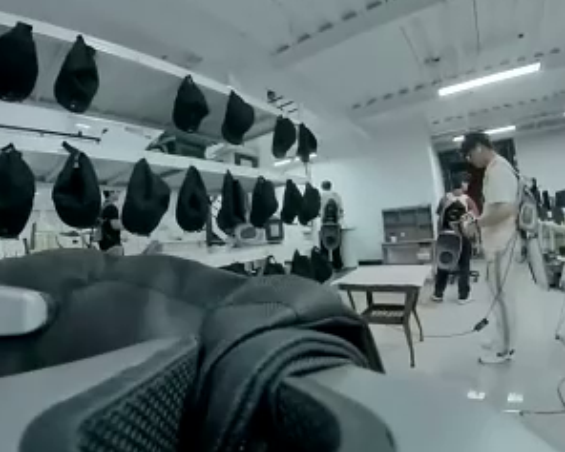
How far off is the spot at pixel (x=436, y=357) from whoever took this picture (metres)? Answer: 2.180m
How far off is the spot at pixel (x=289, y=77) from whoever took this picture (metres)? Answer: 3.052m
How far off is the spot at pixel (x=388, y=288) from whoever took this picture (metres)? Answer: 2.134m
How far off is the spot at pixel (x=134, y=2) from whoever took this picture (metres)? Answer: 1.585m
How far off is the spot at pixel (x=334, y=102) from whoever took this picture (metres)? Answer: 3.968m
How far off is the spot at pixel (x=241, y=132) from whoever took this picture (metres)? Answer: 1.358m
